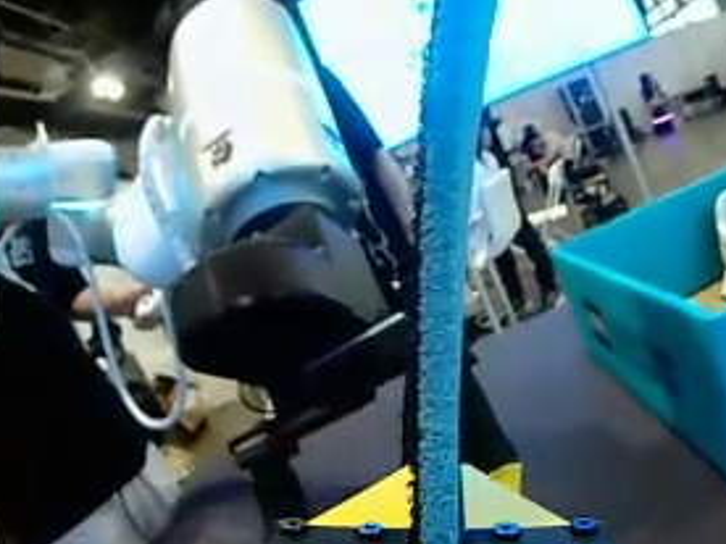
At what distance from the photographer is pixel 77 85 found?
6.007 metres

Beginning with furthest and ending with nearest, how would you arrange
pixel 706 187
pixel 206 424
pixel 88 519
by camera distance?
1. pixel 206 424
2. pixel 88 519
3. pixel 706 187

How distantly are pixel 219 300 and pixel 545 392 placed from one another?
49.5 cm

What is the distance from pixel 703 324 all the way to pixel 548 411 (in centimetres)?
30.0

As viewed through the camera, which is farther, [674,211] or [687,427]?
[674,211]

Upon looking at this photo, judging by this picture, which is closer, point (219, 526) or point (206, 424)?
point (219, 526)

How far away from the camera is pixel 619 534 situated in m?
0.329

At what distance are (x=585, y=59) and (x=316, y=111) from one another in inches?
56.37

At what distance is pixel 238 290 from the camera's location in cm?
20.2

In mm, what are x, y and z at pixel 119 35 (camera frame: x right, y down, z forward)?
(-3052, -2820, 5867)

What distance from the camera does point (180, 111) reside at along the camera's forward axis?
0.327 m

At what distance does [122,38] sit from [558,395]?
22.734ft

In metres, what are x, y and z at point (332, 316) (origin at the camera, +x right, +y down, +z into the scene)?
(-0.013, 0.018, 0.229)

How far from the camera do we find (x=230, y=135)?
0.287m

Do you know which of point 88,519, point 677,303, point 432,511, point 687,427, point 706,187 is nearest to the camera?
point 432,511

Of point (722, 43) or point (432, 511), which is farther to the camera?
point (722, 43)

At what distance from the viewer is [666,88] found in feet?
19.349

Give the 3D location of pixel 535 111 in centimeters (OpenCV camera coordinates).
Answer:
(184.1, -175.6, 564.1)

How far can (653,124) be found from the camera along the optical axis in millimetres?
5989

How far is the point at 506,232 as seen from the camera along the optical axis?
286.8 cm

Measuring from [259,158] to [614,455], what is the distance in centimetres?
37.1

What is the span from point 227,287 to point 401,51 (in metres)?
1.682

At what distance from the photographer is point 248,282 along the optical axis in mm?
204
